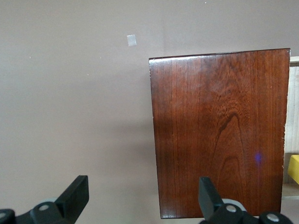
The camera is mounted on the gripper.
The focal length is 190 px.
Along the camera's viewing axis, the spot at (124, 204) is 64.7 centimetres out.
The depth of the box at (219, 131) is 36.7 centimetres.
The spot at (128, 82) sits 57.1 centimetres from the camera.
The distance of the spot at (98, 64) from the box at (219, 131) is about 39.7 centimetres.
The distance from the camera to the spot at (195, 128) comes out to 36.9 centimetres.
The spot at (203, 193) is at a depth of 13.2 centimetres.
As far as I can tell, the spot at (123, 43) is 55.1 centimetres from the camera.
